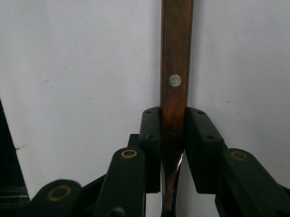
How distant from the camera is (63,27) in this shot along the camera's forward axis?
4.73 inches

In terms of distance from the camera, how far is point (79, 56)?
120 mm

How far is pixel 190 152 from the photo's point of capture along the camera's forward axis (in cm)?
8.3

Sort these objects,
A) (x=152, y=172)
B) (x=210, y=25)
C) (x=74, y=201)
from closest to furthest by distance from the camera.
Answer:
(x=74, y=201), (x=152, y=172), (x=210, y=25)

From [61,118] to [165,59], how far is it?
7.5 cm

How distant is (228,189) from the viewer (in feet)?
0.20

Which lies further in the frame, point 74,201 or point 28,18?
point 28,18

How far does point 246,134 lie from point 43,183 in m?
0.13

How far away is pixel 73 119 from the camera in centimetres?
12.1

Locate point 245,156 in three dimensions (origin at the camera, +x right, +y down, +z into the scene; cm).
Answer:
(3.4, 1.6, 6.4)

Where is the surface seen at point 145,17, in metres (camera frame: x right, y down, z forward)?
(0.000, -0.053, 0.115)

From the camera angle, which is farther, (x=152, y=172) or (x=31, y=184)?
(x=31, y=184)

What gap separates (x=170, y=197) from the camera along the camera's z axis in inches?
3.76

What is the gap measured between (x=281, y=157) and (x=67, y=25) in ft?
0.49

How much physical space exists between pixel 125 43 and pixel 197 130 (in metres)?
0.07

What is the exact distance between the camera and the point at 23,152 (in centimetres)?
12.5

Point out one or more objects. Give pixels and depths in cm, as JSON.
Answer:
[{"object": "wooden-handled utensil", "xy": [177, 68], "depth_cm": 8.5}]

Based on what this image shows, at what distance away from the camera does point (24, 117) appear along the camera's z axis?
124mm
